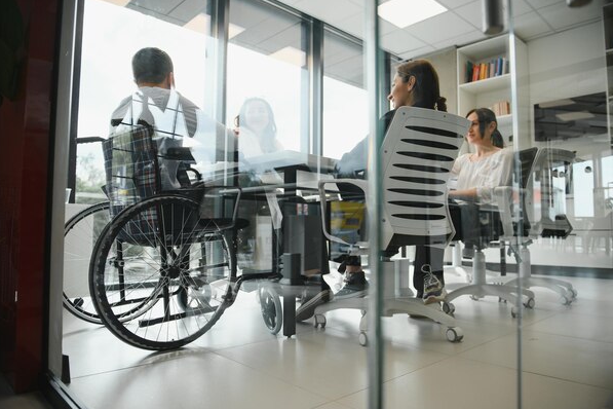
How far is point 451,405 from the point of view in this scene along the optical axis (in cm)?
78

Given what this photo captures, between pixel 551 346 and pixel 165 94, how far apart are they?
4.67ft

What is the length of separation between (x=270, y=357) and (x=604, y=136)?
1093mm

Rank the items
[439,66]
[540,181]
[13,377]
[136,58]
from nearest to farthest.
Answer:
[540,181], [439,66], [13,377], [136,58]

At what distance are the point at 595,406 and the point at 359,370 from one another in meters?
0.67

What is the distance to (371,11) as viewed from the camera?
0.64 metres

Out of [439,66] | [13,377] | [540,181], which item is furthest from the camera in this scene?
[13,377]

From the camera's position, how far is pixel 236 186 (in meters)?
1.56

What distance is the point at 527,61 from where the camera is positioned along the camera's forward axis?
0.66m

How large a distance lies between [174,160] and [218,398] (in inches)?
33.4

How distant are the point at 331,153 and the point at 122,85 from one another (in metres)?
0.82

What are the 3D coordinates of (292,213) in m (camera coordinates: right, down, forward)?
(-0.05, 0.03, 1.56)

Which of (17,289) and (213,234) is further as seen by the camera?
(213,234)

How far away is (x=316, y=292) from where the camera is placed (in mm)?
1643

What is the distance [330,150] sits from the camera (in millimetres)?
1360

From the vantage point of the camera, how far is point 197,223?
1.58 m

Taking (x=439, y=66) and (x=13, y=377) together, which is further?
(x=13, y=377)

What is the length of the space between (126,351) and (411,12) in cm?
142

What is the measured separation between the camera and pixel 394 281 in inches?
40.5

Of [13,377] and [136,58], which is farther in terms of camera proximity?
[136,58]

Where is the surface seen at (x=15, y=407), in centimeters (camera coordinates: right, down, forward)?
(-82, 57, 120)

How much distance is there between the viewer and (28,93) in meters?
1.34

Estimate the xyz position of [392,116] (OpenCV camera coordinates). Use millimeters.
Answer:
(166, -169, 830)
